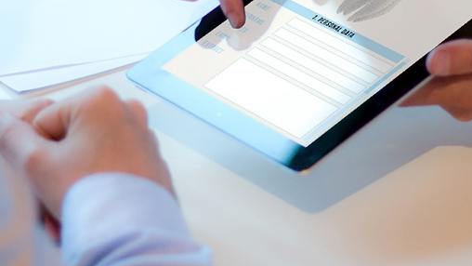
what's the real distance the shirt cuff at pixel column 114, row 215 to the tablet at pixel column 344, row 30
a. 7.0 inches
b. 10.9 inches
Answer: b.
I'd like the distance from the camera to pixel column 70, row 59.
a. 73.3 inches
b. 47.1 inches
c. 30.3 inches
Answer: b.
Camera-to-tablet at pixel column 344, row 30 range?
a. 70.8 inches
b. 43.2 inches
Answer: b.
please estimate depth for the shirt cuff at pixel column 114, row 215
a. 19.7 inches
b. 34.8 inches
Answer: b.
Tell me the distance from the viewpoint to pixel column 98, row 173.
a. 36.2 inches
b. 7.5 inches
c. 16.5 inches
Answer: a.
What depth would a depth sensor at the camera report for pixel column 227, row 20?
a. 76.0 inches
b. 221.5 inches
c. 44.5 inches
d. 129.7 inches
Answer: c.
At what distance from the camera does pixel column 293, row 226 appear?
a. 95.9 inches
b. 27.1 inches
c. 41.3 inches
d. 62.9 inches
Answer: c.
